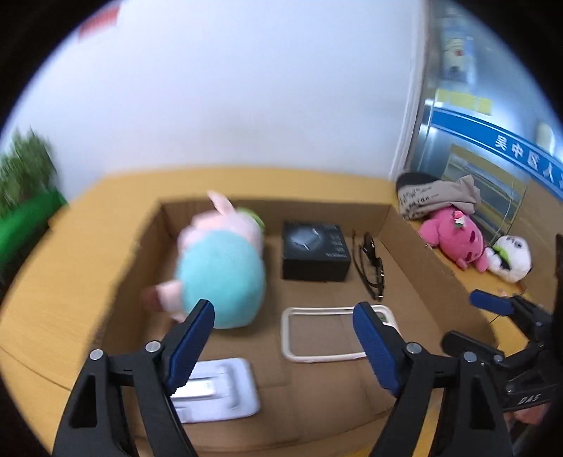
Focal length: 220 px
> From where this photo was taken, how far away is the cardboard tray at (317,408)?
A) 17.0 cm
B) 1.9 cm
C) 3.9 cm
D) 8.2 cm
A)
> How about the black box at (315,249), does it exceed 21 cm across?
A) Yes
B) No
B)
> For the black box at (315,249) and the plush pig at (452,230), which is farther from the camera?
A) the plush pig
B) the black box
A)
